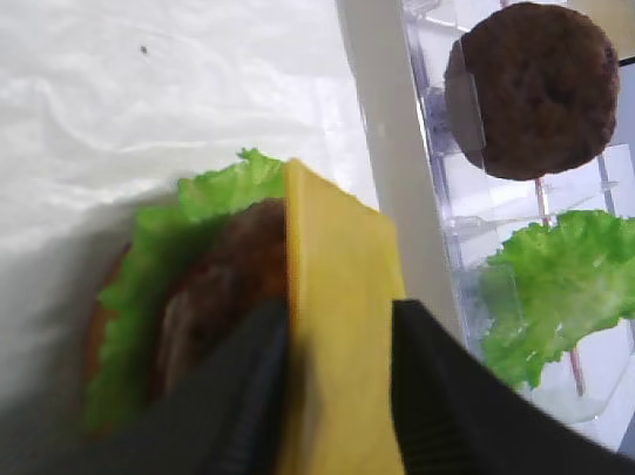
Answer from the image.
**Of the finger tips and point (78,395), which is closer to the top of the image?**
The finger tips.

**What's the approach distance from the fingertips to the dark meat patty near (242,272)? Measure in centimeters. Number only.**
1.7

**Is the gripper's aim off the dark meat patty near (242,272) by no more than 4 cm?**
Yep.

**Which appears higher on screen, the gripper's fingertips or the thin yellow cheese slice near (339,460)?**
The gripper's fingertips.

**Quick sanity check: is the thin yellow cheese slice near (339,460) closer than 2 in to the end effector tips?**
Yep.

